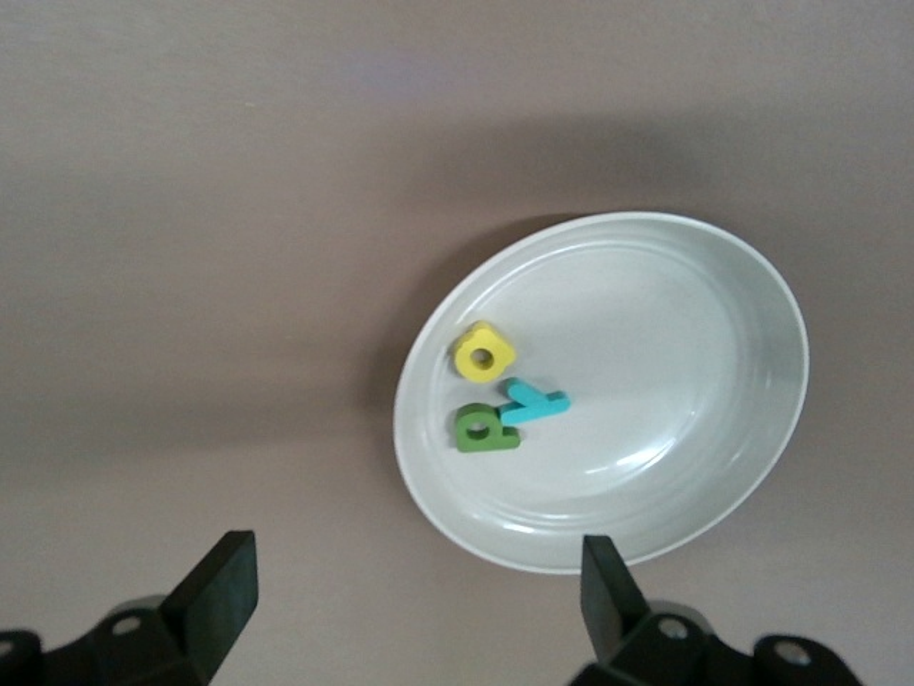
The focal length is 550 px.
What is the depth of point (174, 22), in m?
0.198
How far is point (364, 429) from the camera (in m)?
0.280
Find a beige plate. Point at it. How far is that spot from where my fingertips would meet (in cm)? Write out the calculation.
Where the fingertips would meet: at (424, 546), depth ≈ 16.4 cm
Beige plate: at (687, 358), depth ≈ 27.4 cm
Forward = object depth - fingertip depth = 27.4 - 16.4 = 11.0 cm
Right of the fingertips ≈ 12.4 cm
Down from the fingertips ≈ -5.3 cm
Distance = √(forward² + right² + down²) = √(11.0² + 12.4² + (-5.3)²) = 17.4 cm
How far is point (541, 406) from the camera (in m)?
0.271
